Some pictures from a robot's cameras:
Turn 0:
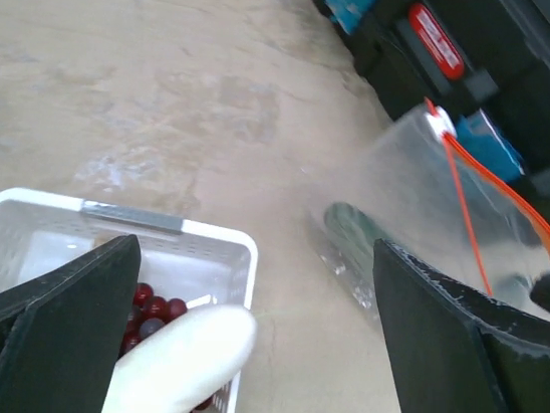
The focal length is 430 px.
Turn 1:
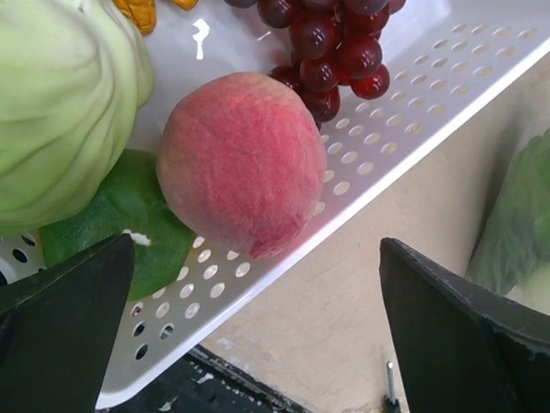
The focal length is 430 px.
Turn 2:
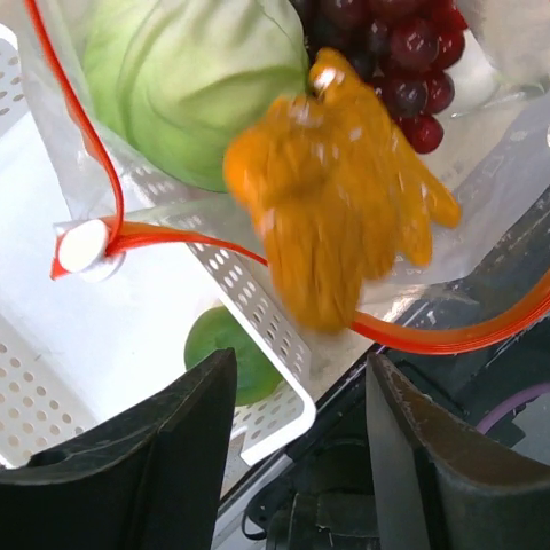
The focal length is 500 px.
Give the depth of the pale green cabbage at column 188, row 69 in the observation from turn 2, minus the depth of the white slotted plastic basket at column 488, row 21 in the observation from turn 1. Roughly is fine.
-3 inches
